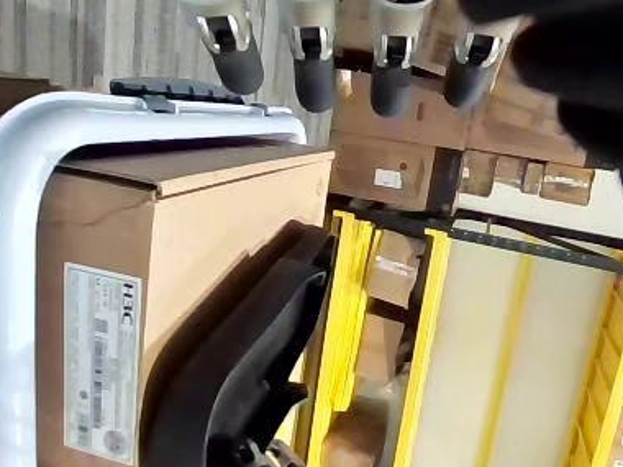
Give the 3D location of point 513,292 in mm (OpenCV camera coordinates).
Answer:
(776, 226, 1888)

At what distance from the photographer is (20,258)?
0.776ft

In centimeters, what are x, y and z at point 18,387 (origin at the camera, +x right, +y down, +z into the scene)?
(-13.4, 7.1, 25.7)

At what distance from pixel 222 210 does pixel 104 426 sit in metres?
0.13

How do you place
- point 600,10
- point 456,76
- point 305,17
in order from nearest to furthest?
point 600,10 < point 305,17 < point 456,76

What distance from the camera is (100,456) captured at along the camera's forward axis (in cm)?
29.4

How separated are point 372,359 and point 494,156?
0.80 m

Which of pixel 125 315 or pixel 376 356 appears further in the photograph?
pixel 376 356

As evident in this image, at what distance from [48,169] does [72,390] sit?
0.12 metres

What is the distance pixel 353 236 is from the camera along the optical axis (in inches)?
62.51

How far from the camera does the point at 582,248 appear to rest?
1.50 meters

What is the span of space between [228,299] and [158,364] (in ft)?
0.28

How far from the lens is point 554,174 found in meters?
1.54

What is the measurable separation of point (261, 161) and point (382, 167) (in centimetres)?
127.8

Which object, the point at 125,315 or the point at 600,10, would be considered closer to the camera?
the point at 600,10

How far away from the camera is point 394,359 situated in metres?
1.74

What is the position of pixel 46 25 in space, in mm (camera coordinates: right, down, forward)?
(-366, -292, 747)

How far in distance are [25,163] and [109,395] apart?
0.13 m

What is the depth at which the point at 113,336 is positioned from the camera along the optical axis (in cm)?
27.2

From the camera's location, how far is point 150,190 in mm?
243

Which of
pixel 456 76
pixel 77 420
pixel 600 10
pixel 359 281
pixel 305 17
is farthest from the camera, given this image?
pixel 359 281

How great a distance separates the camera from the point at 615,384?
146.0 cm

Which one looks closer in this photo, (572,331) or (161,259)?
(161,259)
